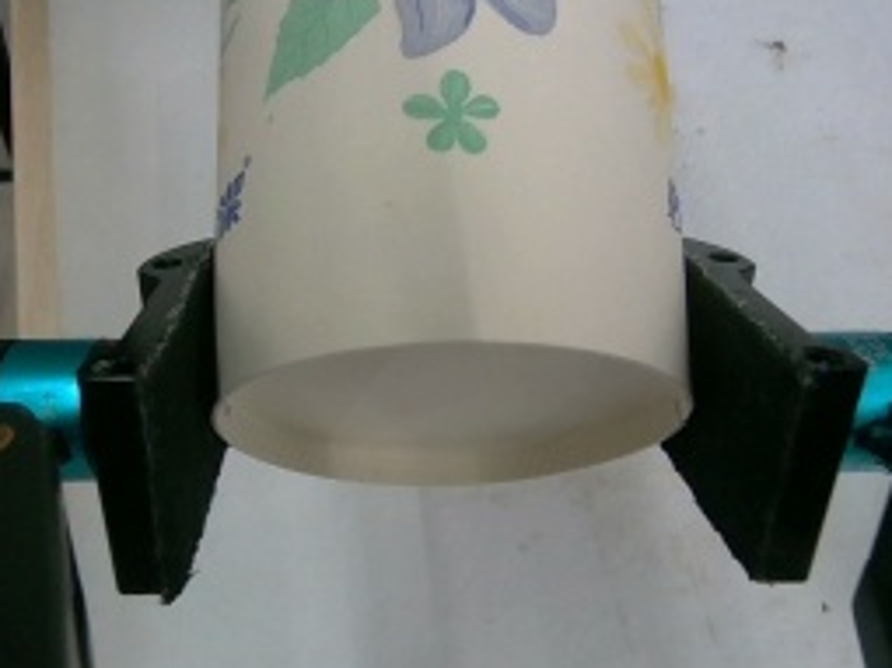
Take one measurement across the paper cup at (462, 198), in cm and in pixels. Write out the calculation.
Physical size ≈ 5.2 cm
Edge pixels: (217, 200), (668, 197)
Apparent size = √((668 − 217)² + (200 − 197)²) = 451 px
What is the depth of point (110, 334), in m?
0.225
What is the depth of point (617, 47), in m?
0.085
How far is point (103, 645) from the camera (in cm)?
19.3
